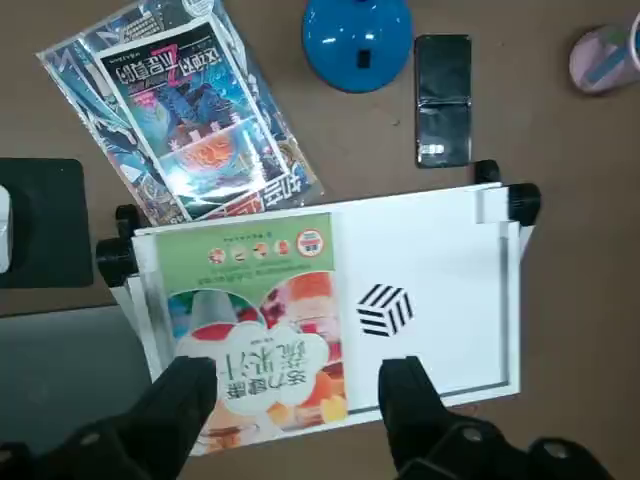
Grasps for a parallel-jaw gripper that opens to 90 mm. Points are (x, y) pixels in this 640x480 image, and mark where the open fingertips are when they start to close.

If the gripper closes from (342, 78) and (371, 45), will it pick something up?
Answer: Yes

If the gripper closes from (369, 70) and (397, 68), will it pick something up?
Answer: No

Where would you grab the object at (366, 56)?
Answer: [[345, 64], [372, 63]]

